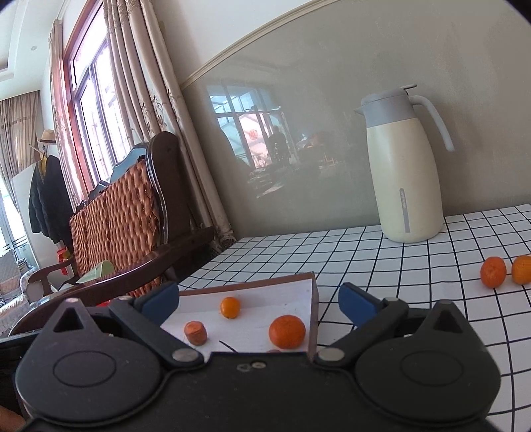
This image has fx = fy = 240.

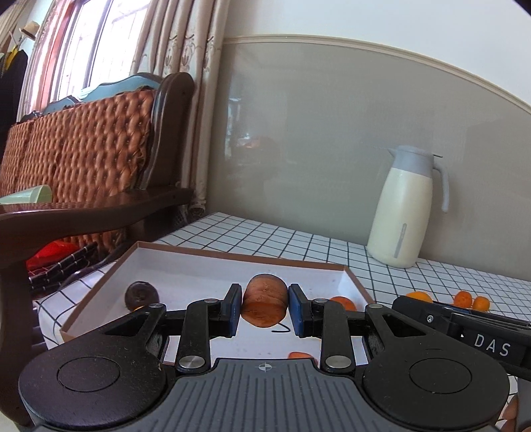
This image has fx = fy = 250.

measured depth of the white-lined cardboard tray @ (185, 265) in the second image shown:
352 millimetres
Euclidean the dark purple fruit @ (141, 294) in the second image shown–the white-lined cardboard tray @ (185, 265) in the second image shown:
105 millimetres
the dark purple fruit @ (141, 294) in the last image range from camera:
251 millimetres
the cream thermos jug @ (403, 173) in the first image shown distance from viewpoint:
352 millimetres
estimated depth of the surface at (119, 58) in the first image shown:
703 millimetres
